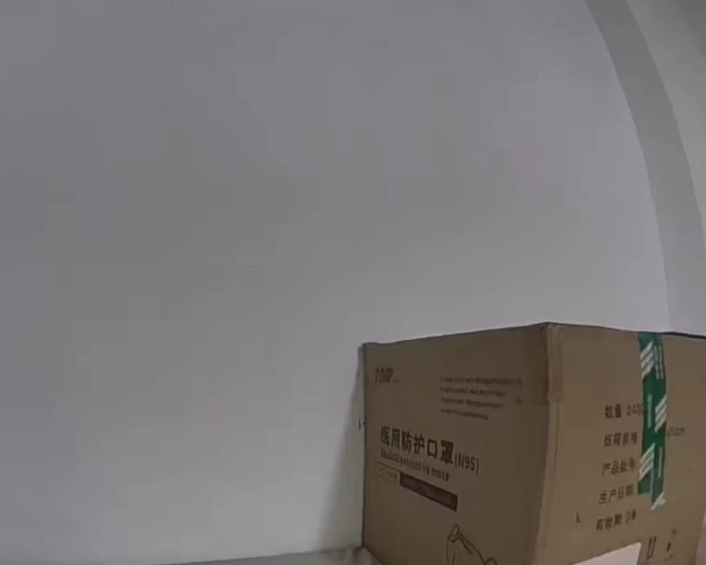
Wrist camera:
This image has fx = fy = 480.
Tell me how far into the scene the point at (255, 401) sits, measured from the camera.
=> 104.6 cm
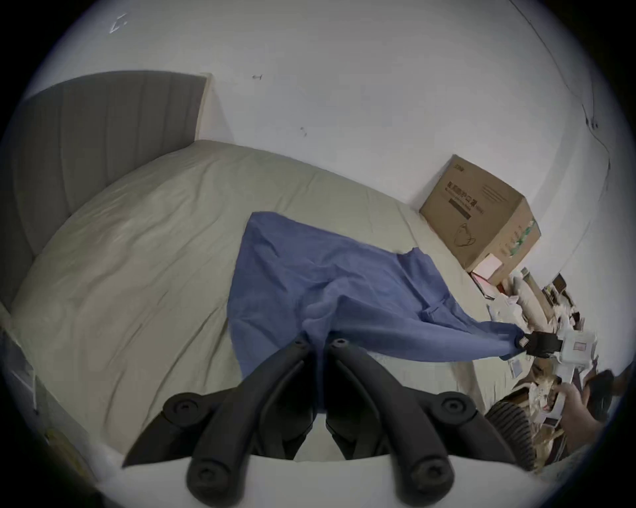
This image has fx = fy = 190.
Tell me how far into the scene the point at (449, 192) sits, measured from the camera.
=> 96.0 cm
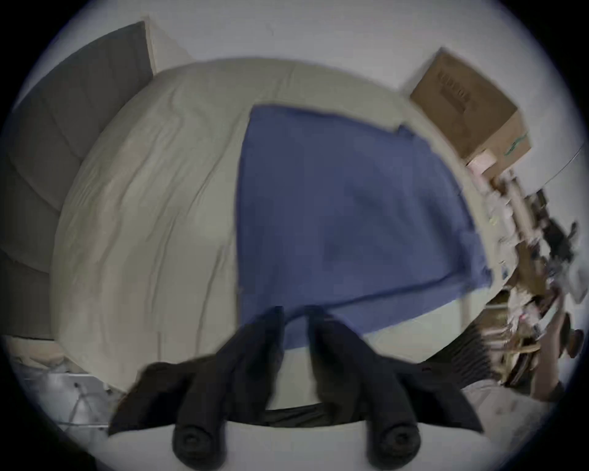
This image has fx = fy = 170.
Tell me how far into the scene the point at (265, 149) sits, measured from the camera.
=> 26.4 cm
